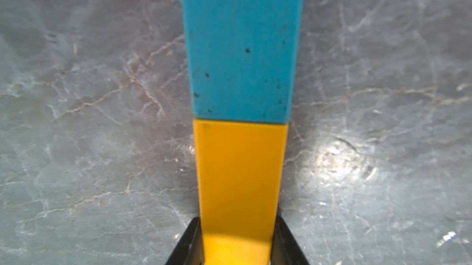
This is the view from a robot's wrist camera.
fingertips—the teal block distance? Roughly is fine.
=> 8 cm
